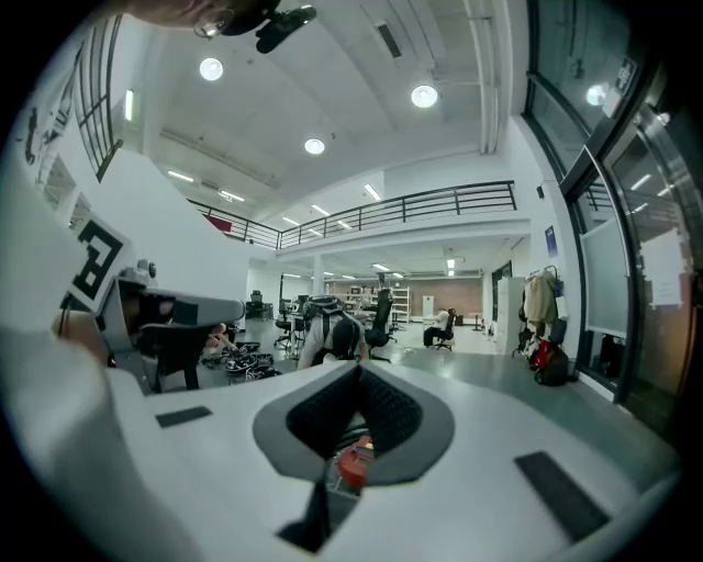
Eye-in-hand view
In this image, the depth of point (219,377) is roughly 1.5m.
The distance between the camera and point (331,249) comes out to 4.9m.
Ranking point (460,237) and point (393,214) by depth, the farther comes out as point (393,214).
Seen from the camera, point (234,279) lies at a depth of 3.7m.
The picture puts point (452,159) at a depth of 3.5m.
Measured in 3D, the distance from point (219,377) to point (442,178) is 5.8m.
